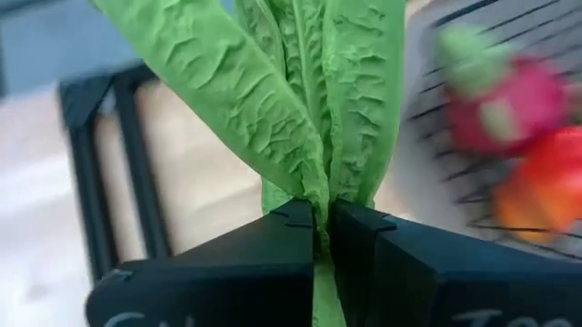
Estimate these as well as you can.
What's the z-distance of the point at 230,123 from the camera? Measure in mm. about 93 millimeters
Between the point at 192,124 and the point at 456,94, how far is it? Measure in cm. about 25.1 centimeters
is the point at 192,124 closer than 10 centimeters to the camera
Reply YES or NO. NO
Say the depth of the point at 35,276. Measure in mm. about 289 millimeters
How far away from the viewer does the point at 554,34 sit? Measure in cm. about 33.9 centimeters
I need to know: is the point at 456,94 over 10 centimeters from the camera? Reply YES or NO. YES
